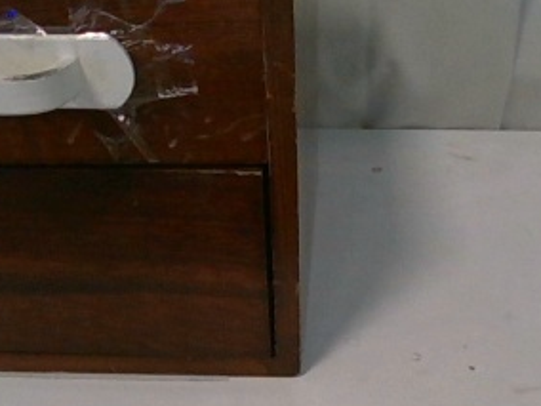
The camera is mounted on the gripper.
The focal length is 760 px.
1. Please report the distance between the lens and the drawer near (204, 90). Report lengths in centimetres. Roughly is fine.
31
2. How far does the camera sit from the spot at (277, 82)? Report lengths in centimetres. Roughly is fine.
31
3. Checking: how far is the spot at (309, 317) from my camera right now? Report lengths in centimetres. Roughly is fine.
43
4. Given the chest near (79, 250) and the spot at (119, 40), return the one farther from the camera.
chest near (79, 250)
5. depth check: the spot at (341, 182) vs the spot at (33, 33), which is farther
spot at (341, 182)
6. depth check: the spot at (402, 153) vs the spot at (162, 124), which is farther
spot at (402, 153)
